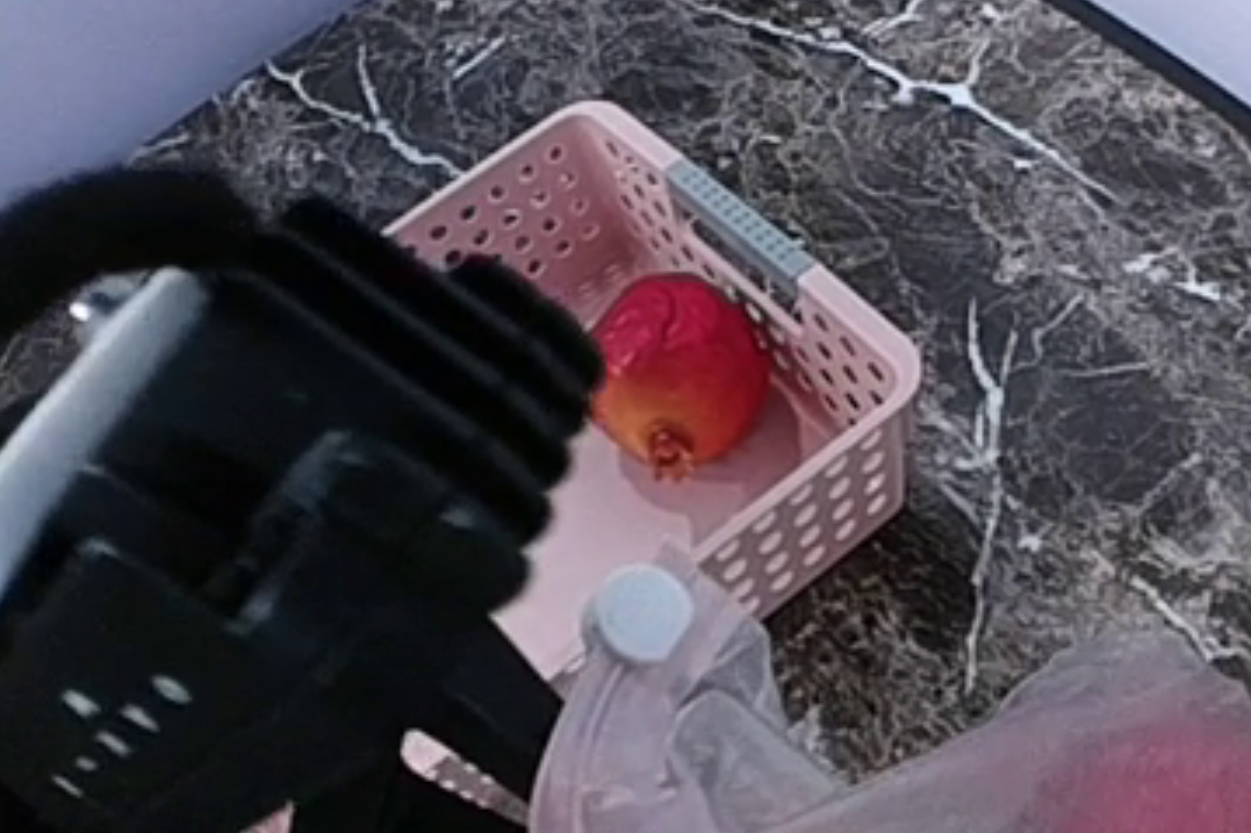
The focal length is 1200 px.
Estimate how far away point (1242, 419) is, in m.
0.420
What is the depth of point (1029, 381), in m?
0.453
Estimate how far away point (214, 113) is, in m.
0.703
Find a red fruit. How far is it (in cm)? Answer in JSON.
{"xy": [688, 367], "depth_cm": 42.6}
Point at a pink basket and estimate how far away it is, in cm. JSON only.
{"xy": [587, 207], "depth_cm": 51.0}
